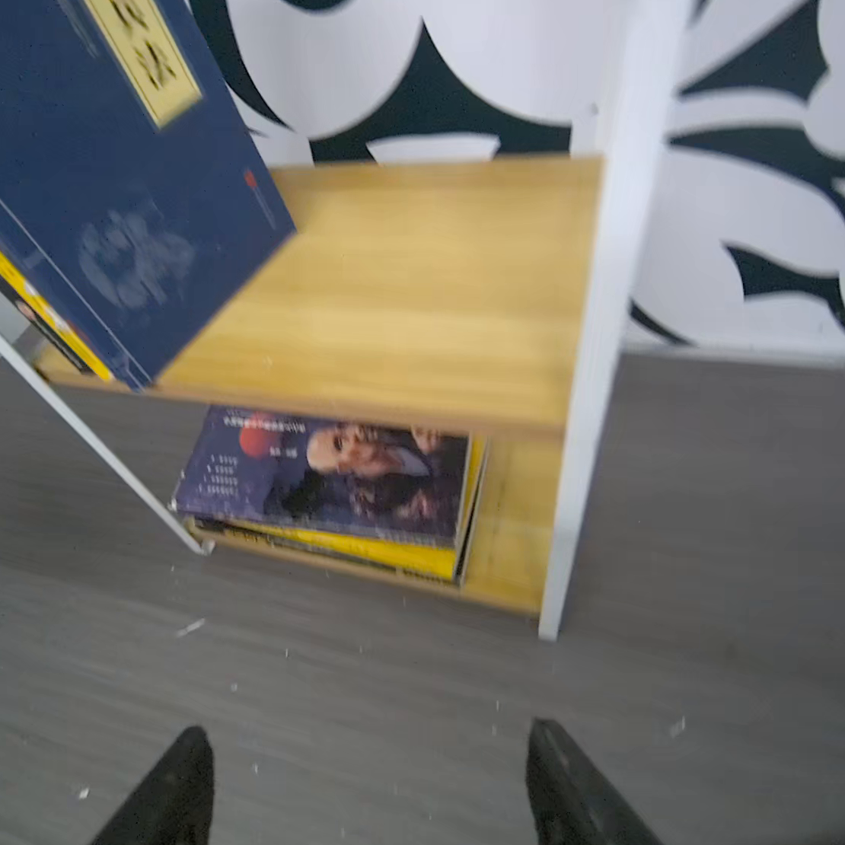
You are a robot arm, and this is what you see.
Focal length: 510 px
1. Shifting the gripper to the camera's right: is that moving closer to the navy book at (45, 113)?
No.
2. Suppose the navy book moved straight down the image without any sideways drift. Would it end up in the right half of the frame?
No.
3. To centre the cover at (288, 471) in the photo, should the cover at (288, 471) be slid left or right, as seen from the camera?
Right.
